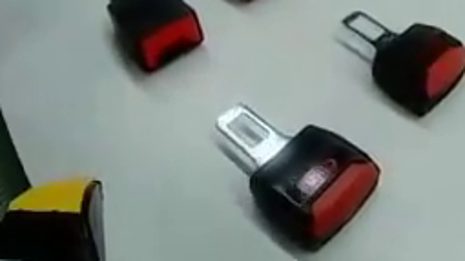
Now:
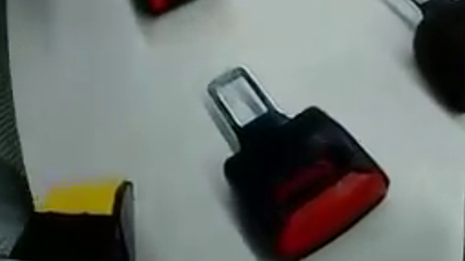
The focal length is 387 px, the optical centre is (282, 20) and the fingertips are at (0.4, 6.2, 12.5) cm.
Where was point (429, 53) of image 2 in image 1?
[386, 77]
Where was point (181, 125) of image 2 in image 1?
[194, 157]
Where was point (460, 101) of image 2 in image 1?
[417, 107]
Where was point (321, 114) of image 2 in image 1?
[317, 129]
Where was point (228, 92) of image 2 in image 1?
[234, 125]
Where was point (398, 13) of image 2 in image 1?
[355, 51]
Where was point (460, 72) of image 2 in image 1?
[414, 85]
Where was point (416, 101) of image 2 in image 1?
[382, 113]
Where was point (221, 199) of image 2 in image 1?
[245, 209]
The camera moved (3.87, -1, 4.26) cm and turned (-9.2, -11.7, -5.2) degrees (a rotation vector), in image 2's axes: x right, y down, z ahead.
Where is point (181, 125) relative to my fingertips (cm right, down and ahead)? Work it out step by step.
Match in image 1: (194, 157)
Lens distortion: noticeable, but triangulation still works here
Corrected for the turn = (194, 157) rotated by (9.2, 11.7, 5.2) degrees = (268, 83)
Shift in x = 268 − 181 = 87 px
Pixels from centre = 268 − 282 = -14 px
Depth = (focal length × move right − pixels from centre × move ahead) / shift = (387 × 3.87 − (-14) × 4.26) / 87 = (1497.69 − (-59.64)) / 87 = 1557.33 / 87 = 17.9 cm
Right of the camera ≈ -4.9 cm
Down from the camera ≈ 5.1 cm
Offset = (right, down, depth) − fingertips = (-4.9, 5.1, 17.9) − (0.4, 6.2, 12.5) = (-5.3, -1.1, 5.4) cm
Between the fingers? no
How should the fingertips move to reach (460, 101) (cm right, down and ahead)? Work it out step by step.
Match in image 1: (417, 107)
Lens distortion: too large to triangulate
Estimated depth ≈ 16.2 cm
Right of the camera ≈ 8.2 cm
Down from the camera ≈ 3.7 cm
Offset = (right, down, depth) − fingertips = (8.2, 3.7, 16.2) − (0.4, 6.2, 12.5) = (7.8, -2.5, 3.7) cm
Between the fingers? no
